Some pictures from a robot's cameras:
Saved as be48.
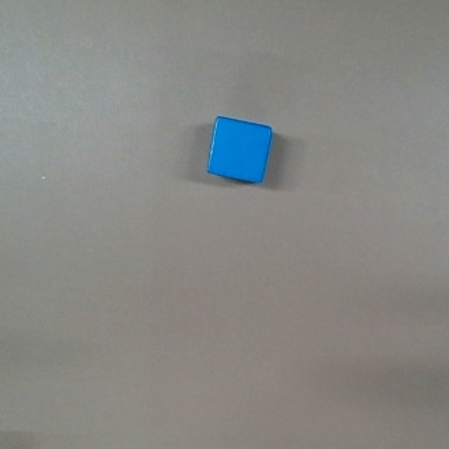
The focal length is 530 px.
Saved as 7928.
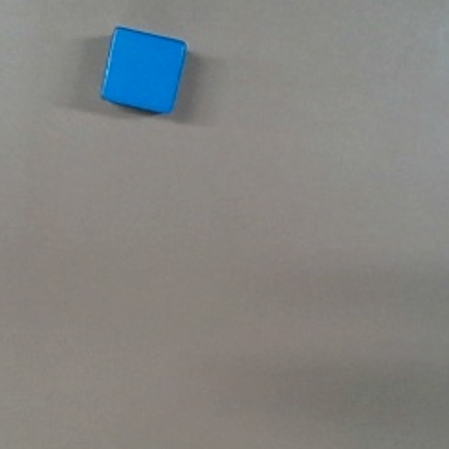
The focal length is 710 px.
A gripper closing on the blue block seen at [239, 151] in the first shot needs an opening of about 53 mm.
